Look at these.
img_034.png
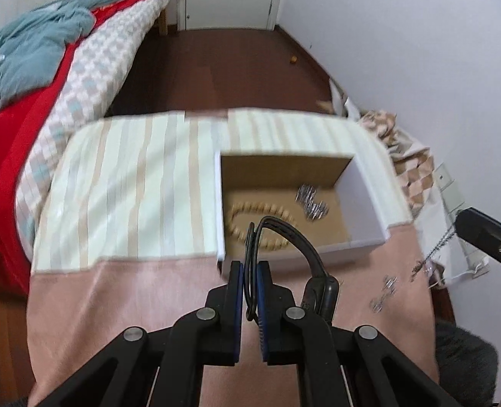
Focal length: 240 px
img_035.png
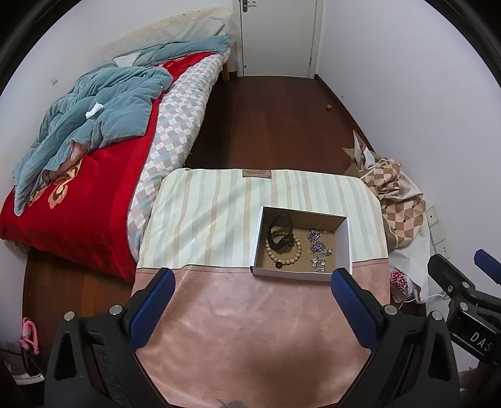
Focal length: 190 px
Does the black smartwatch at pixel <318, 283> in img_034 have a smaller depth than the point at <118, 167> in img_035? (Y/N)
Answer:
Y.
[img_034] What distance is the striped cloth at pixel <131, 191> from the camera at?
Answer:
28.5 cm.
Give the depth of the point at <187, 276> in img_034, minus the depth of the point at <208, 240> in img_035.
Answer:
-15.4 cm.
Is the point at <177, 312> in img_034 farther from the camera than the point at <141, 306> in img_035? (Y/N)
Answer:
Y.
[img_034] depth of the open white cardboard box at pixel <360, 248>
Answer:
22.8 cm.
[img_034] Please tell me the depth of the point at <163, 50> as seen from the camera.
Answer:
142.0 cm.
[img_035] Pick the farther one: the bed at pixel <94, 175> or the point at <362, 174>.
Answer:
The point at <362, 174>.
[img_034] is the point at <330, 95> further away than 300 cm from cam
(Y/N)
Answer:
N.
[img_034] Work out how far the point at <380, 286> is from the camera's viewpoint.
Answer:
26.7 cm.
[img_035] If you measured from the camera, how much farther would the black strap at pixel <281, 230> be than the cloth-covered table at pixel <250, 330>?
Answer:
9.3 cm.
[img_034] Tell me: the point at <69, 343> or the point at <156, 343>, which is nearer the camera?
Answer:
The point at <156, 343>.
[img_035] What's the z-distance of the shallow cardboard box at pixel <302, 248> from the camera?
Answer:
39.7 cm.
